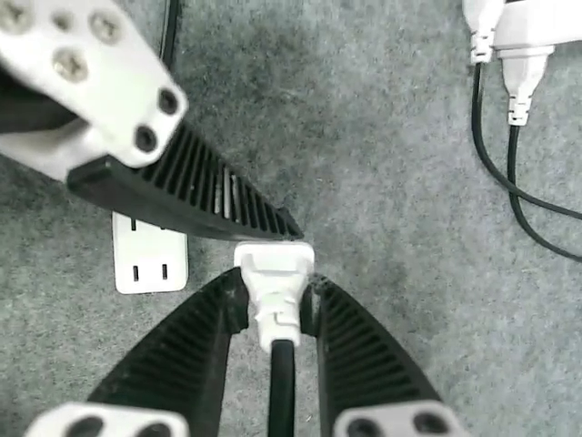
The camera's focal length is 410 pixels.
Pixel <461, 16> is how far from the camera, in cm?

22.1

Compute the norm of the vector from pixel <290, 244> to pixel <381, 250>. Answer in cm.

11.5

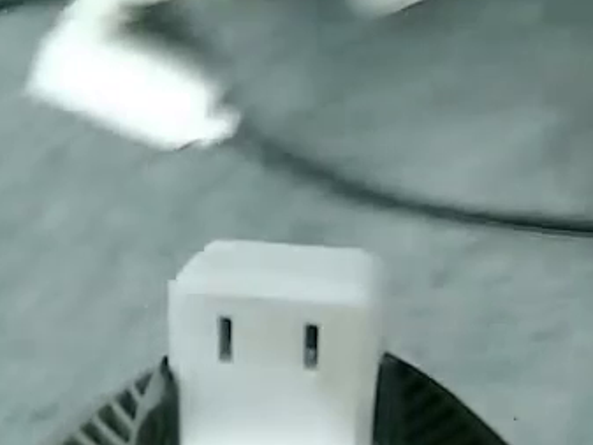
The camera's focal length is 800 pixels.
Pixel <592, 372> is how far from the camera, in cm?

23.9

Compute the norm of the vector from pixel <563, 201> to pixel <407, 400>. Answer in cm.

12.5

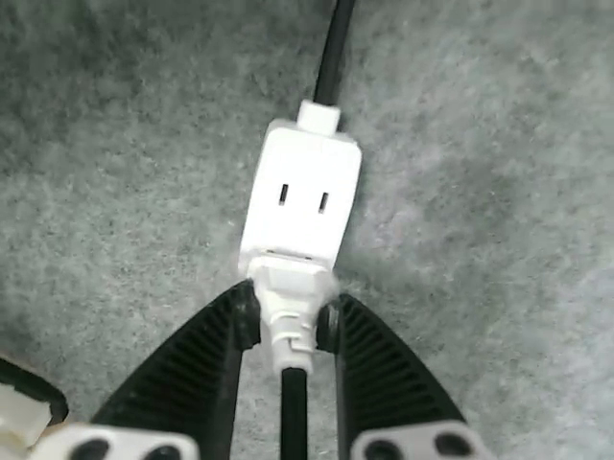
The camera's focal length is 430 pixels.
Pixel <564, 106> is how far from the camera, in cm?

14.5

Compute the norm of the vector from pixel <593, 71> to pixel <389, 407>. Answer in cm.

12.7

